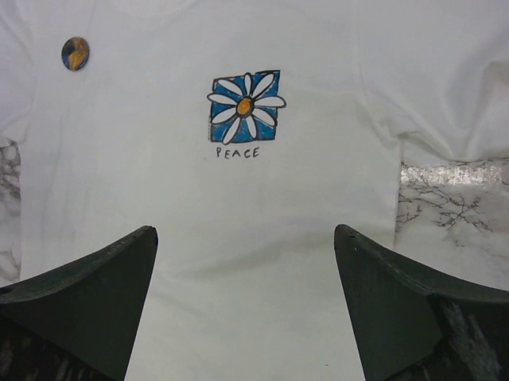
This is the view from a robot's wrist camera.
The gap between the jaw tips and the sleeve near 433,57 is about 23.2 cm.
